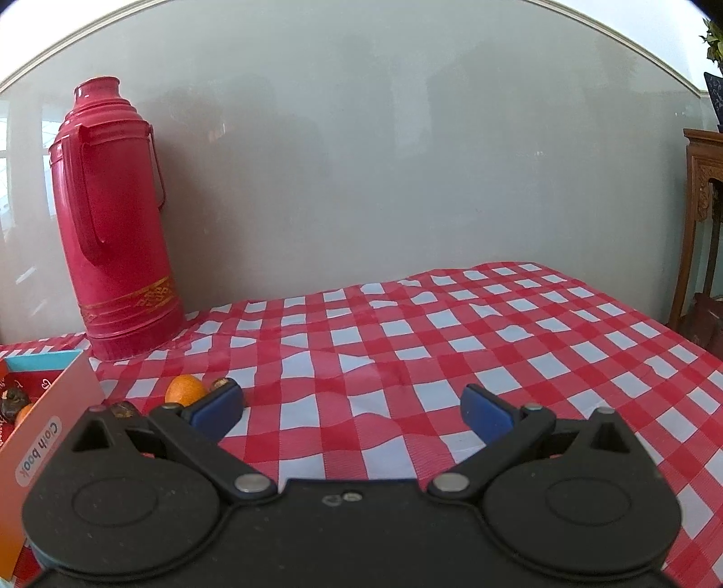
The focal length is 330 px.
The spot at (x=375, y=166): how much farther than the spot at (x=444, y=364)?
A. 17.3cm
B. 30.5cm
A.
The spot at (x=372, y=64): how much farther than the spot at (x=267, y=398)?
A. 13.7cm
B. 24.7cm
A.
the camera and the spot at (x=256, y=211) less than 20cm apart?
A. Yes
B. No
B.
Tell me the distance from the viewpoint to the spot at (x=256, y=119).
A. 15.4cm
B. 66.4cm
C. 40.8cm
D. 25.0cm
C.
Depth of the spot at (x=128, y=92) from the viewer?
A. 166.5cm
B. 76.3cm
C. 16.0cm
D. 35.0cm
D.
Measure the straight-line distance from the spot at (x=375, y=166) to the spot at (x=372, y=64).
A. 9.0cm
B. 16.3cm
B.
